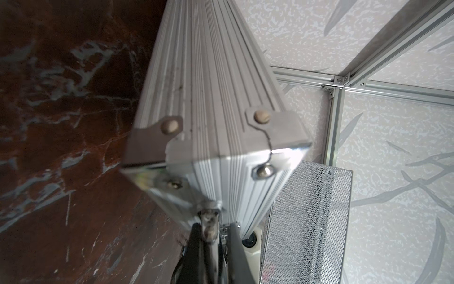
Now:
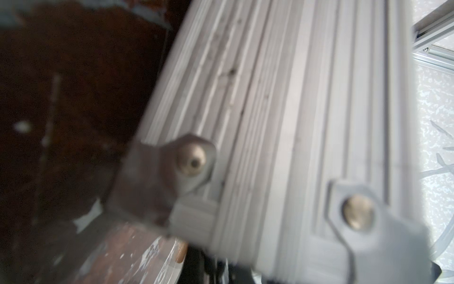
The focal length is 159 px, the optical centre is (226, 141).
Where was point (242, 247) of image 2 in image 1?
moved
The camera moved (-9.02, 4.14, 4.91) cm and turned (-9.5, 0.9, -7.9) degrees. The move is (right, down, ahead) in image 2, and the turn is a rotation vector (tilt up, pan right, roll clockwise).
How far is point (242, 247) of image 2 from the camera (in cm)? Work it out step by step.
Same point in image 1: it moved, so can't triangulate
Estimated depth ≈ 4.3 cm
